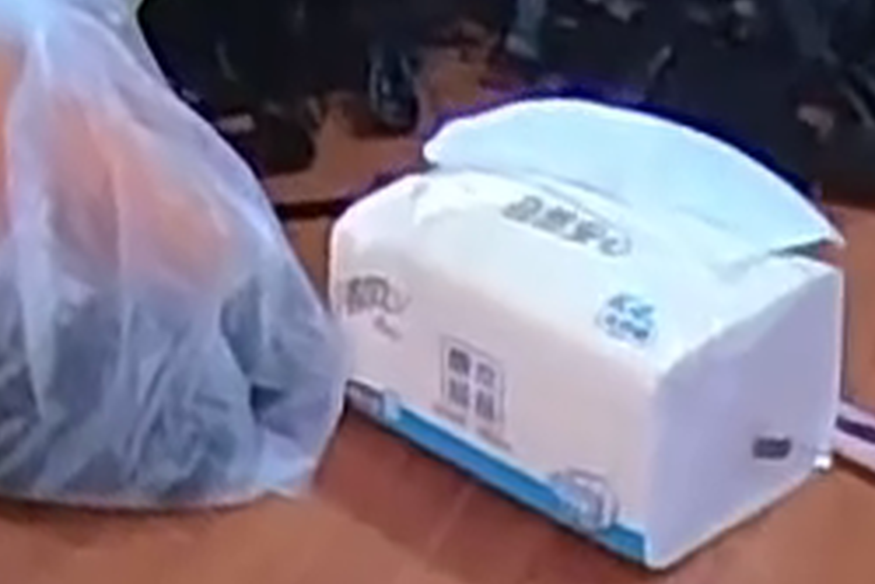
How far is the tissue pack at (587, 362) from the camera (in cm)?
62.8
